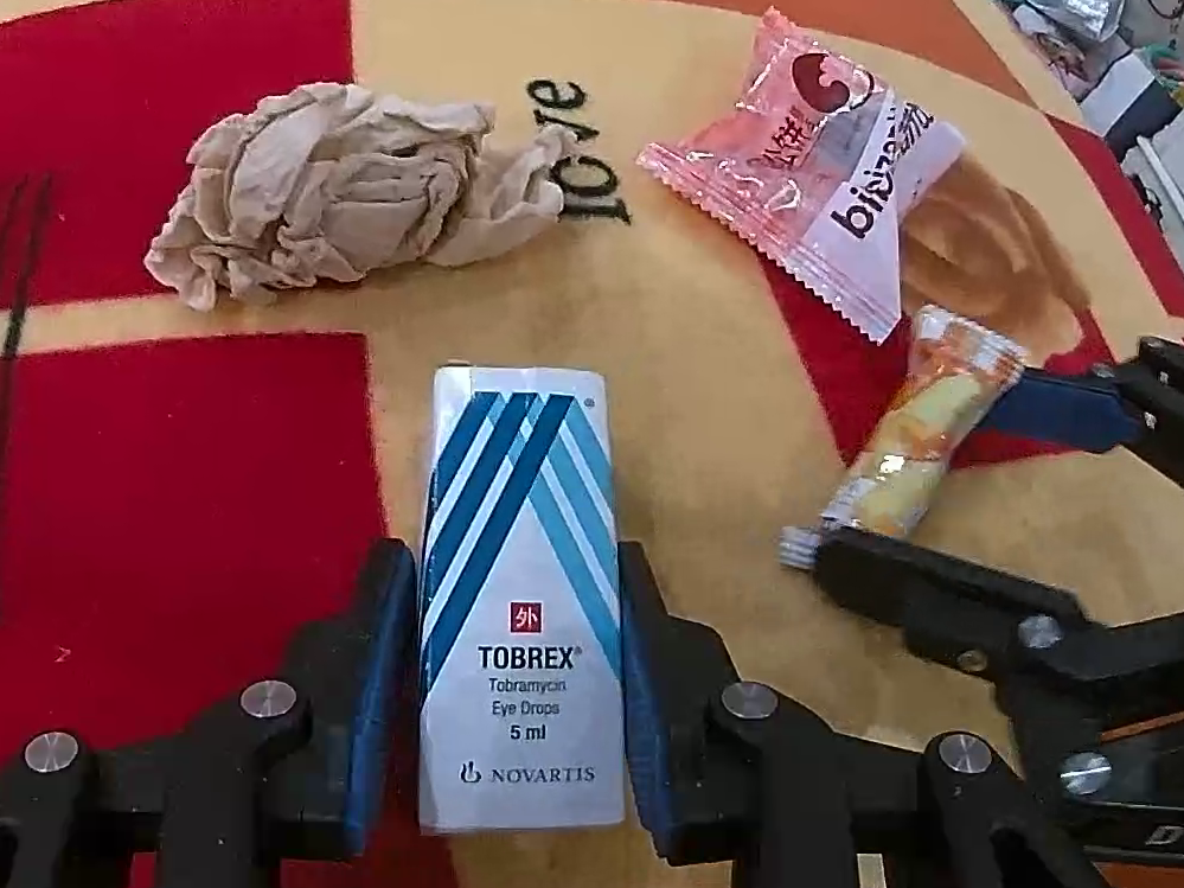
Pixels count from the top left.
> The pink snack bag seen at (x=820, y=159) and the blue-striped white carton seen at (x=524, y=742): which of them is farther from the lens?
The pink snack bag
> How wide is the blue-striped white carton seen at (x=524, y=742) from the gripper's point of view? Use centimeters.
2.7 centimeters
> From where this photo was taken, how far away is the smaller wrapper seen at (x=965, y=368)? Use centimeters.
14.1 centimeters
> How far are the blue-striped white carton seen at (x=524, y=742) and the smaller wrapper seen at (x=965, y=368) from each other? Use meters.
0.125 meters
